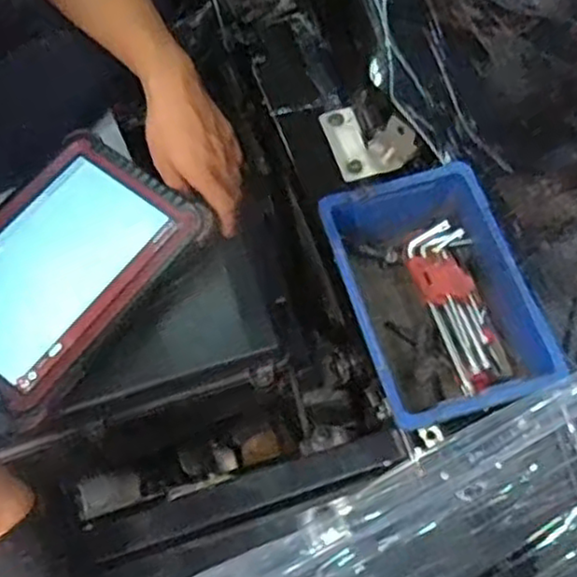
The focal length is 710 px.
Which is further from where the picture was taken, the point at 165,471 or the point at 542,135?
the point at 165,471

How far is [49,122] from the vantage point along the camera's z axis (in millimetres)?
855

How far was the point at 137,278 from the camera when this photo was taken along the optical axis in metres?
0.69

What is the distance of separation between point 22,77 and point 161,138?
0.25 m

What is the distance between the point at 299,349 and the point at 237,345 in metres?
0.13

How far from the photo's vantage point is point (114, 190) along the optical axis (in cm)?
70.9

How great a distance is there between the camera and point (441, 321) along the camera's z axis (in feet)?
2.12

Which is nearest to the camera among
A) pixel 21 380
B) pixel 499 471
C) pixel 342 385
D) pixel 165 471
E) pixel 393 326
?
pixel 499 471

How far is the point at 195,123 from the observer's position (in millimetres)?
683

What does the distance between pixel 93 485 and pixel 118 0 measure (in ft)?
2.02

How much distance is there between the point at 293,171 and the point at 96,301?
1.085 ft

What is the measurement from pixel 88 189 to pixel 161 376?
0.20 meters

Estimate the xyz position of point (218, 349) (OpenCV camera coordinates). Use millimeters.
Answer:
(-72, 62, 720)

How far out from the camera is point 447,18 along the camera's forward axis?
2.506ft

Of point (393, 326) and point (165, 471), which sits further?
point (165, 471)

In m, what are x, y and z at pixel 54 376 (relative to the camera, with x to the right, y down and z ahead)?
(-0.213, 0.080, 0.641)

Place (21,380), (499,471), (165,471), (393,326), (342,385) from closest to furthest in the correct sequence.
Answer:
1. (499,471)
2. (21,380)
3. (393,326)
4. (342,385)
5. (165,471)

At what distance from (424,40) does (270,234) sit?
28.6cm

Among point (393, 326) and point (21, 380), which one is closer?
point (21, 380)

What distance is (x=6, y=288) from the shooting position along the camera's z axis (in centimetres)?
67.2

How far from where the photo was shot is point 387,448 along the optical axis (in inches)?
26.46

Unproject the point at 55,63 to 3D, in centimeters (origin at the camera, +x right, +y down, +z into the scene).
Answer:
(-27.7, -26.8, 84.4)

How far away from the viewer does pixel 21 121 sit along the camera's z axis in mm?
835
